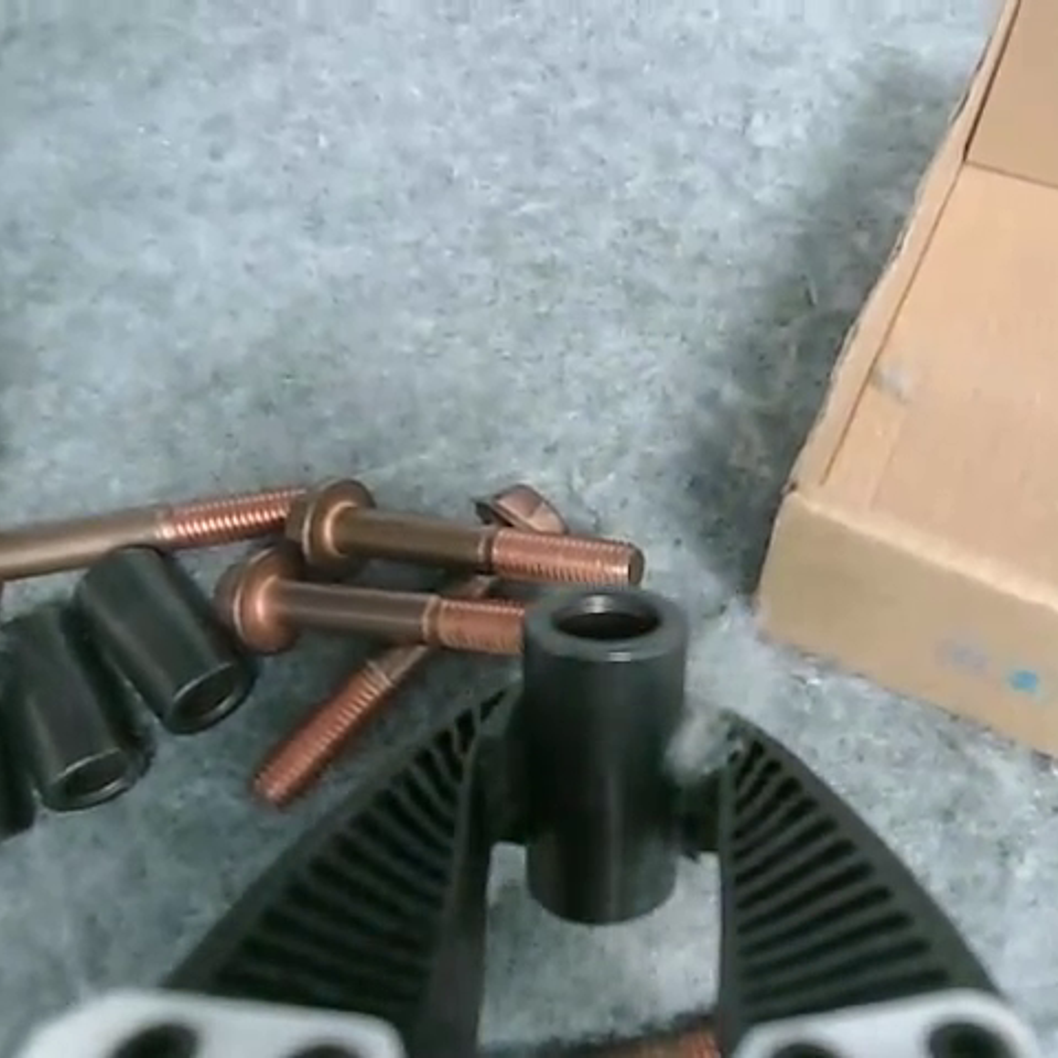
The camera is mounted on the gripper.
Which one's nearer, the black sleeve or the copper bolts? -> the black sleeve
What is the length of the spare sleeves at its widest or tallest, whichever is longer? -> 3.9 cm
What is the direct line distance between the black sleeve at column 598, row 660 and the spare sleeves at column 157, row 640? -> 11.1 cm
